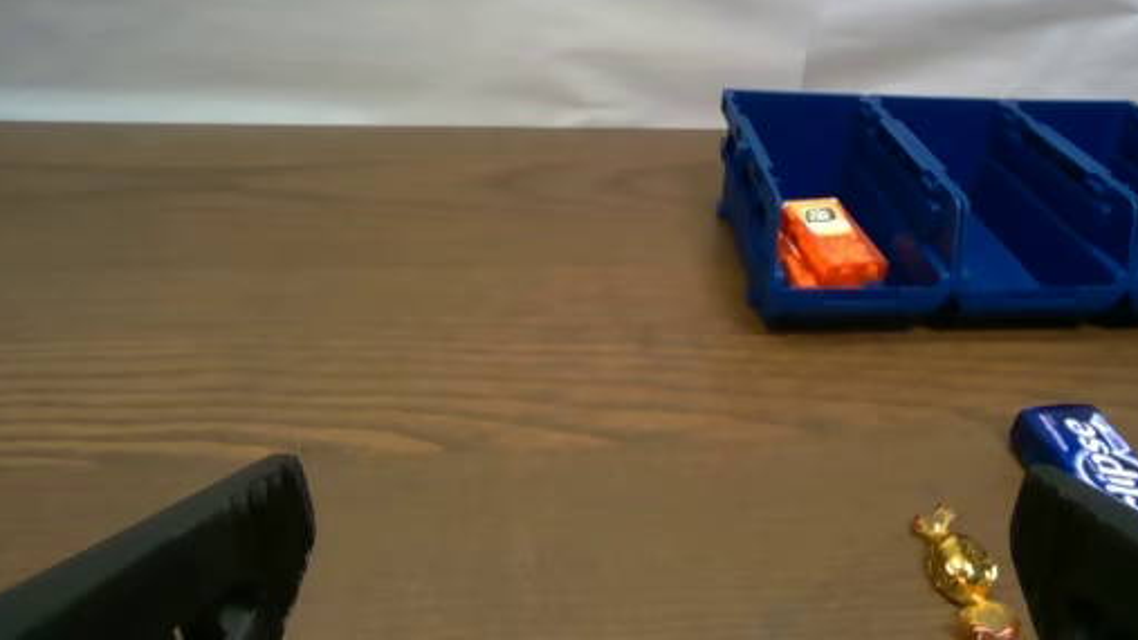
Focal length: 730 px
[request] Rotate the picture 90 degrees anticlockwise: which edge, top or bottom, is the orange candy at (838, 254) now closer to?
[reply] Top.
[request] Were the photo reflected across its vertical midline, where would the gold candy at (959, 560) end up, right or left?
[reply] Left.
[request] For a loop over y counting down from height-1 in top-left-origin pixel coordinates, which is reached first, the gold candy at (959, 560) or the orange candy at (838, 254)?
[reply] The gold candy.
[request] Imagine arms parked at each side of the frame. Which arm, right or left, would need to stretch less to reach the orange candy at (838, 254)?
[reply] Right.
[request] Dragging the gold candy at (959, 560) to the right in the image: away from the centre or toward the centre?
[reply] Away from the centre.
